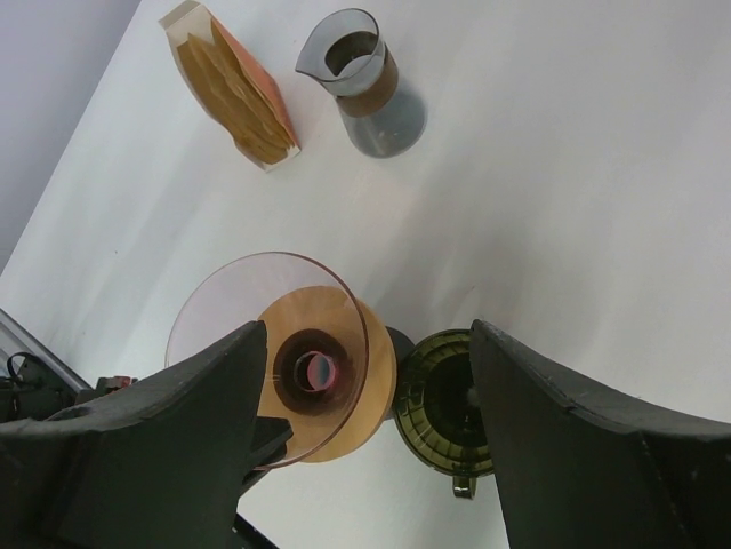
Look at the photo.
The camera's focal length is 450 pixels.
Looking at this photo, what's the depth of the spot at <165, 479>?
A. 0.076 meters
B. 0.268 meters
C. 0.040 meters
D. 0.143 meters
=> A. 0.076 meters
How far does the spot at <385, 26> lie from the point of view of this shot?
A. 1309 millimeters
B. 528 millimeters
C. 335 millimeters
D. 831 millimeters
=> B. 528 millimeters
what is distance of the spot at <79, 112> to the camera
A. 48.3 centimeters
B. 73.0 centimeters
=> B. 73.0 centimeters
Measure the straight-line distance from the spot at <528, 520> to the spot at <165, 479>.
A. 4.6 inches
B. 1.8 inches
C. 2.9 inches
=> C. 2.9 inches
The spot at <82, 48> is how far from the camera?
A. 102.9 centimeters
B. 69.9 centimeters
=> B. 69.9 centimeters
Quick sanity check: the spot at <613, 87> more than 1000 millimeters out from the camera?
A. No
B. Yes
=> A. No
